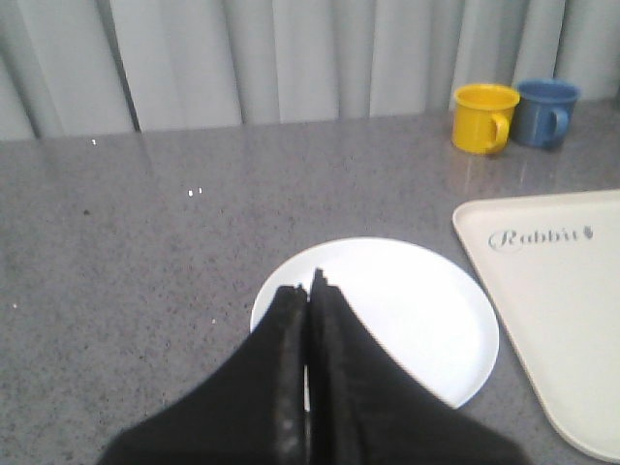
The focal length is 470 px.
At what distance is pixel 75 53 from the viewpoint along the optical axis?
638mm

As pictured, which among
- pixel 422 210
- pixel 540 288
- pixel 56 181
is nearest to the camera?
pixel 540 288

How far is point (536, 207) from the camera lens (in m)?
0.490

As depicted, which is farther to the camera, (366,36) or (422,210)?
(366,36)

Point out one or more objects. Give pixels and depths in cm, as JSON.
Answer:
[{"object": "tray", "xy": [571, 321], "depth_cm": 36.8}]

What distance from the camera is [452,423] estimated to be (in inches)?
2.49

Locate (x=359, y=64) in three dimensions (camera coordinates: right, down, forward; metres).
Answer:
(0.070, -0.209, 0.679)

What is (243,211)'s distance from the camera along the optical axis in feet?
1.738

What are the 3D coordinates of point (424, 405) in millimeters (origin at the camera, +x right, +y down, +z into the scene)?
(16, 28, 68)

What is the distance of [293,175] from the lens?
1.932 feet

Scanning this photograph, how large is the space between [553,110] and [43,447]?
0.595 meters

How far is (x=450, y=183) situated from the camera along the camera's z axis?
0.548 m

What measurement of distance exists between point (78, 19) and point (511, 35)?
57.5 centimetres

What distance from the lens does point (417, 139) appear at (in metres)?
0.644

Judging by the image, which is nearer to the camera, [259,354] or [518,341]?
[259,354]

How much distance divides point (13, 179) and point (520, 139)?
25.87 inches

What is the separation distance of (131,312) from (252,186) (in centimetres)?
21.5

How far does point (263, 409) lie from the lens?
6.6cm
